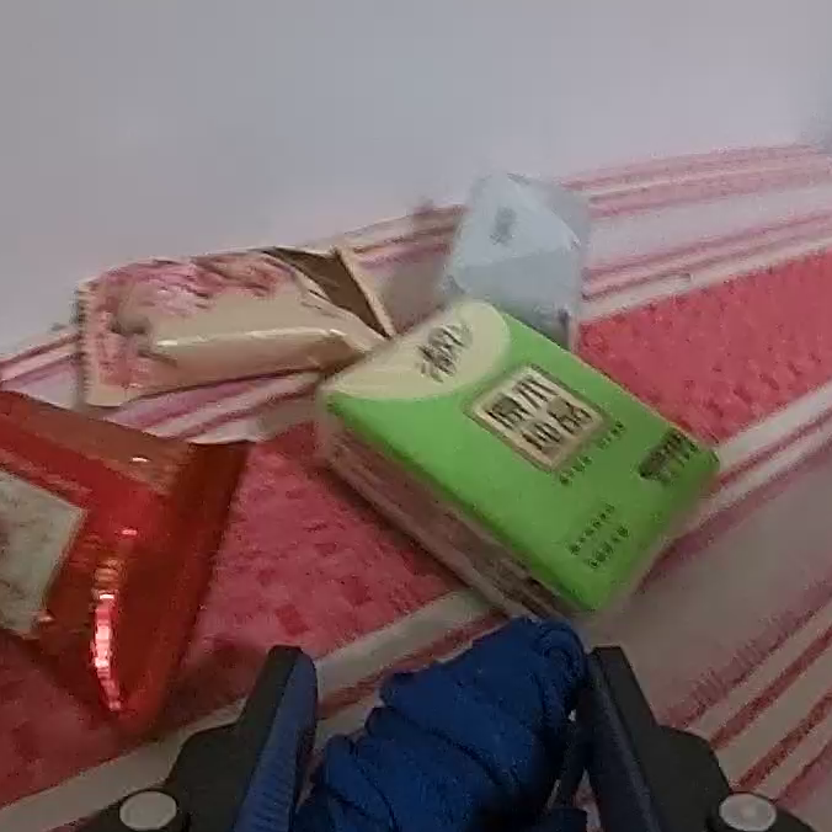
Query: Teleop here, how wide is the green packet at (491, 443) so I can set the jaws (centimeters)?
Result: Best guess: 4.7 centimeters.
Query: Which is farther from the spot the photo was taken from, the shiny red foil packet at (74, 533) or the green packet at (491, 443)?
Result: The green packet.
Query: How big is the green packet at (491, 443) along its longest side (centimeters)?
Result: Approximately 6.7 centimeters.
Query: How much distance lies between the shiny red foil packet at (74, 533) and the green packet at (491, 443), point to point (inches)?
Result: 2.9 inches
